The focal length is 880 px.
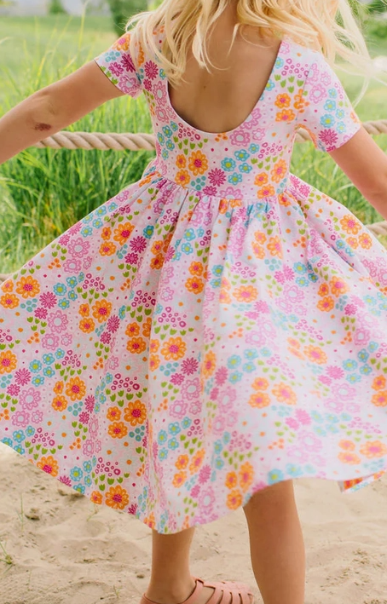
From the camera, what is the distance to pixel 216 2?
1354 mm

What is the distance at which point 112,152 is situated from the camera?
12.0 ft

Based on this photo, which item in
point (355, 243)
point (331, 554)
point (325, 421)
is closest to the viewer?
point (325, 421)

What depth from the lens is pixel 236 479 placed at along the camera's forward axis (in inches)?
47.8

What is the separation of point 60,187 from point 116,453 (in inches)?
85.2

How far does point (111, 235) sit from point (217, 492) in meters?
0.51

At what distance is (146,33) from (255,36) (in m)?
0.19

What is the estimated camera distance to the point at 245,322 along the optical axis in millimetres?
1302

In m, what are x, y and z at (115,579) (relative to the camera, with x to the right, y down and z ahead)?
(-0.16, 0.57, 1.90)

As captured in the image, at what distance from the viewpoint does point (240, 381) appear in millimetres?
1251

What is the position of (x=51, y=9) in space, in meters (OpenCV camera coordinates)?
(-4.54, -9.32, 27.73)

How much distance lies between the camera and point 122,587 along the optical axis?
6.15 ft

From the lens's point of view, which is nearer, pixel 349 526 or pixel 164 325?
pixel 164 325

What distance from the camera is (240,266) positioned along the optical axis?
4.51 feet

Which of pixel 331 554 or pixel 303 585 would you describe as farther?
pixel 331 554

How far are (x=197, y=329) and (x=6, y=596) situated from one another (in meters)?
0.81

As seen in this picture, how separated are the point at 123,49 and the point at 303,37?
32 centimetres

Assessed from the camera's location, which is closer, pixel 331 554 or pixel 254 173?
pixel 254 173

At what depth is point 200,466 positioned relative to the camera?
132 centimetres

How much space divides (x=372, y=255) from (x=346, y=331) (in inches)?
7.5

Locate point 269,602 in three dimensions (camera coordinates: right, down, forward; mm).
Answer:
(118, 459, 1394)

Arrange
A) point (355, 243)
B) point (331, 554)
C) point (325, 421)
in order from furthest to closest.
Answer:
point (331, 554) → point (355, 243) → point (325, 421)

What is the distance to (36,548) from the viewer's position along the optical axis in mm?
2009
